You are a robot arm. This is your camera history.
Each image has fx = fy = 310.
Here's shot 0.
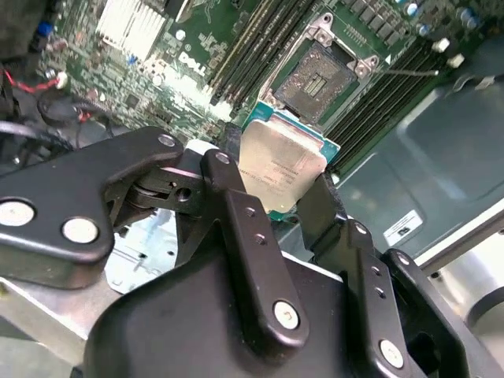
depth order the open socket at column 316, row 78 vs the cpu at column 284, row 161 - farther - The open socket
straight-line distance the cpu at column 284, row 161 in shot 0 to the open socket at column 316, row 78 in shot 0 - 0.168 m
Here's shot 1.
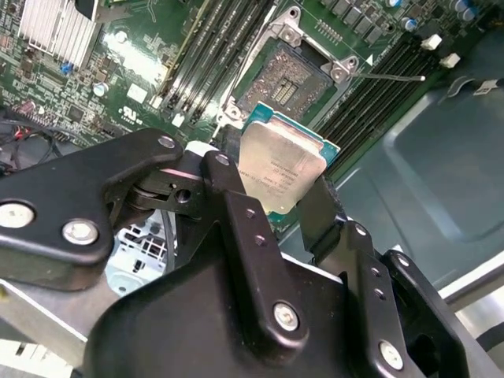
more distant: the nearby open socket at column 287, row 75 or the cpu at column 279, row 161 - The nearby open socket
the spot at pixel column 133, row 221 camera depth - 0.099 m
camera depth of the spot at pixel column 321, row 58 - 0.228 m
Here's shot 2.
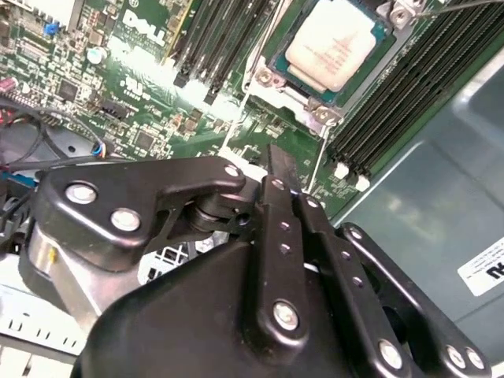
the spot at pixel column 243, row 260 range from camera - 0.082 m
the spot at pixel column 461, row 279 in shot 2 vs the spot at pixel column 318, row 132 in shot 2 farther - The spot at pixel column 318, row 132 in shot 2
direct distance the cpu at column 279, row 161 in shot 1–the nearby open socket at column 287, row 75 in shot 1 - 0.116 m
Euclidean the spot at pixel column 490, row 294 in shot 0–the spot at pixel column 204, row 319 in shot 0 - 0.383 m
